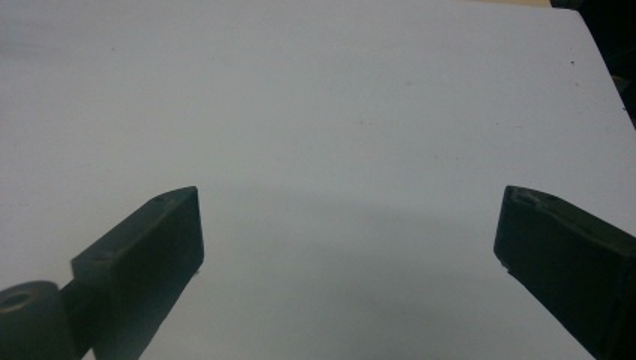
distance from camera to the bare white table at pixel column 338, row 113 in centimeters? 22.0
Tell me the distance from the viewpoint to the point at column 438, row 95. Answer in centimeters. 22.5
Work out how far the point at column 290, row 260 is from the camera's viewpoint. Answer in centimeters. 16.4
